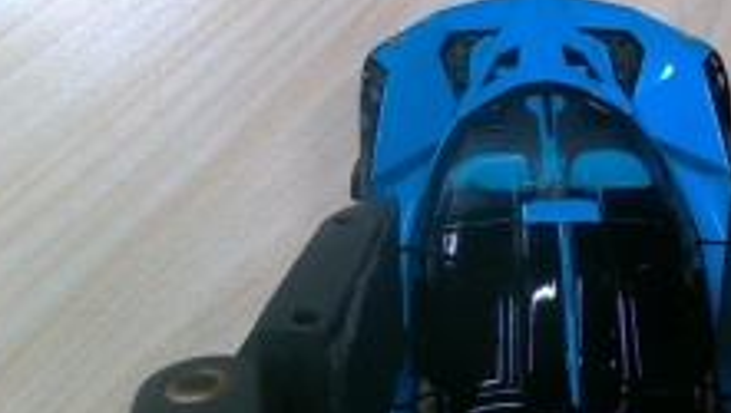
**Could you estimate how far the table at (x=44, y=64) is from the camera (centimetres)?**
About 17.5 cm.

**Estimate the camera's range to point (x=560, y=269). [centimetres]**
About 8.6 cm.

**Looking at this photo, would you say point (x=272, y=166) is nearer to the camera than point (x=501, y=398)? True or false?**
False.

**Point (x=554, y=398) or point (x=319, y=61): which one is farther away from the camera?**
Point (x=319, y=61).

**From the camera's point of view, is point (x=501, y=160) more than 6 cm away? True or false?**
True.

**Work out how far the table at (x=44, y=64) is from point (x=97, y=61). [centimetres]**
About 1.2 cm.

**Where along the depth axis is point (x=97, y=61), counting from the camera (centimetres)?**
About 17.4 cm.

